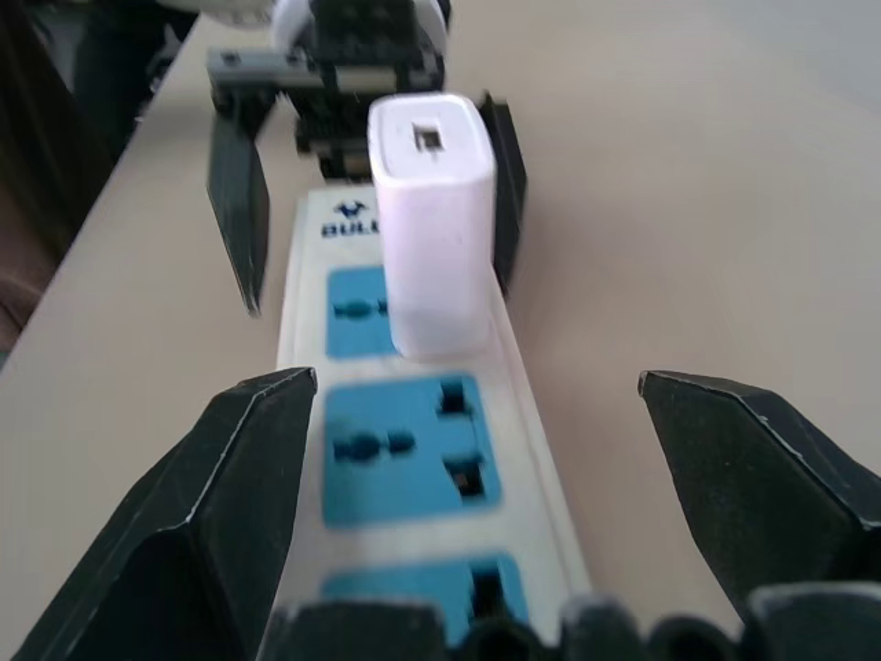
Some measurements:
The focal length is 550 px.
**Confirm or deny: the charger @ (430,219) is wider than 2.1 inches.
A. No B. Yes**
A

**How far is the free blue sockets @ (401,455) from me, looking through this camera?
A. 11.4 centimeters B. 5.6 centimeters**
A

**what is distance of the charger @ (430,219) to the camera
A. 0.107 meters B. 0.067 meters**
A

